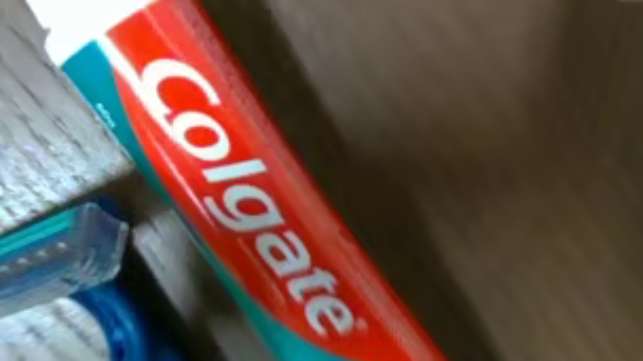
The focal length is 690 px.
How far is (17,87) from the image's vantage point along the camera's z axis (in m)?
0.120

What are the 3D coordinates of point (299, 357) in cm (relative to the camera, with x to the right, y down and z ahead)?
(-0.3, 2.8, 10.9)

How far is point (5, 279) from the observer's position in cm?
11.0

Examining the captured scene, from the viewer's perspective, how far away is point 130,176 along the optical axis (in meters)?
0.122

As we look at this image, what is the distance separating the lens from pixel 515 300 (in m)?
0.127

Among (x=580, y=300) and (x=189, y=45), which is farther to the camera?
(x=580, y=300)

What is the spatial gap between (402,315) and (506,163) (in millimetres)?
34

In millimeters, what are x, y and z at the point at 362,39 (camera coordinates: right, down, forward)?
(7, -24, 119)

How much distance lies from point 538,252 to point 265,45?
0.201 feet

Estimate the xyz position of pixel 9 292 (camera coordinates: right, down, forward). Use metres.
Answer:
(-0.047, 0.017, 0.109)

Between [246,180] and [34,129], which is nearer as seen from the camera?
[246,180]

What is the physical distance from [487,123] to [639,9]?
0.033 m

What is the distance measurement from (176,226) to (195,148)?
0.028 meters

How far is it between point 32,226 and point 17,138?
1.6cm

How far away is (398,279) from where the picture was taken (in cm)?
12.5

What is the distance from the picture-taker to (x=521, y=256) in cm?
12.5

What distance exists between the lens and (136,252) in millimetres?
124

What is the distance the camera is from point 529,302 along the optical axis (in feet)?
0.416

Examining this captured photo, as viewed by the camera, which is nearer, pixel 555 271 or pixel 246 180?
pixel 246 180

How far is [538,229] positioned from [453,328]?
25 mm

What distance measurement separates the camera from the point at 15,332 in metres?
0.127
